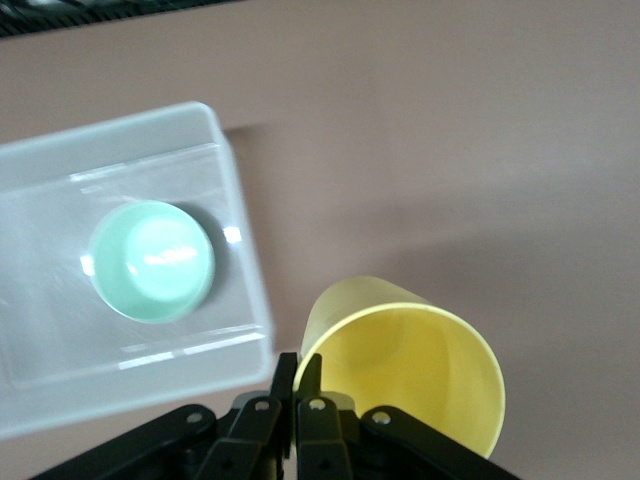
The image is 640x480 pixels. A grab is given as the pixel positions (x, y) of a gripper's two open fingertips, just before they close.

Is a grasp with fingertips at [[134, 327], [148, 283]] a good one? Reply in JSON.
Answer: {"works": true}

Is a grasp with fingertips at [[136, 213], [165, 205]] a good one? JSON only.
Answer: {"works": false, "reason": "too_narrow"}

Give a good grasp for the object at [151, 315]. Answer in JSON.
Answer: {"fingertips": [[147, 194], [154, 224]]}

